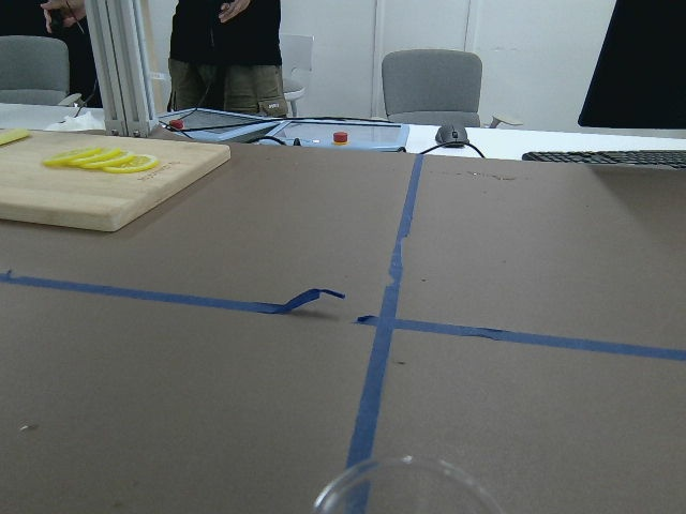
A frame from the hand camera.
How far away from the viewer does the spot at [153, 165] sit? (Unit: cm) Number only.

52.2

Depth reading at the spot at [502, 302]? (Unit: cm) Number only.

32.8

Q: distance between the spot at [456, 81] and the spot at [636, 329]? (Unit: cm) Number only.

195.8

